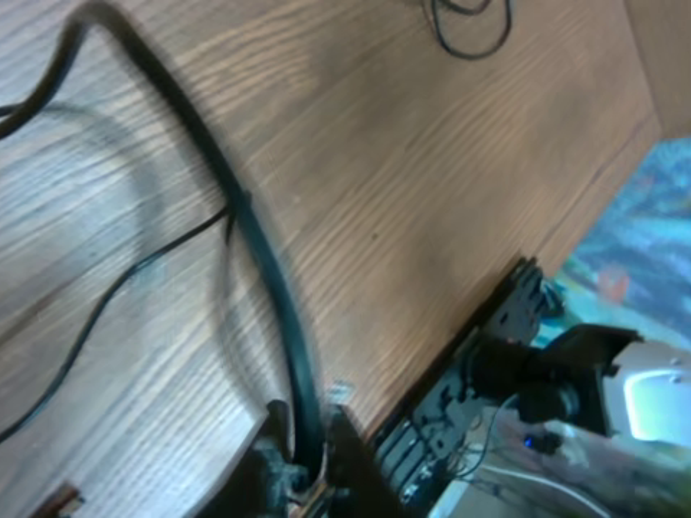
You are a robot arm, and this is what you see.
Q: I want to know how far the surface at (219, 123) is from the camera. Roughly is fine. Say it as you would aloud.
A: three hundred fifty-eight millimetres
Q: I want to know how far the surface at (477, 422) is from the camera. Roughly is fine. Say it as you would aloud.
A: five hundred four millimetres
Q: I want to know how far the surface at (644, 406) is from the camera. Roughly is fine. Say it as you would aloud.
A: three hundred thirty-seven millimetres
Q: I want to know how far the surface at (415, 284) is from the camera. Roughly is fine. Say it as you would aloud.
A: four hundred seventy-nine millimetres
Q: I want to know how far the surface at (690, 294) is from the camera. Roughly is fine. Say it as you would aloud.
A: nine hundred forty-seven millimetres
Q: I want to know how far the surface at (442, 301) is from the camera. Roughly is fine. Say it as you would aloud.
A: five hundred two millimetres
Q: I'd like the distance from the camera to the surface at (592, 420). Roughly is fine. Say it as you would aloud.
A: three hundred sixty-four millimetres
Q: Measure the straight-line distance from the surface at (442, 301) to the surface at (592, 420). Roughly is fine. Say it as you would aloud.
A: one hundred eighty millimetres
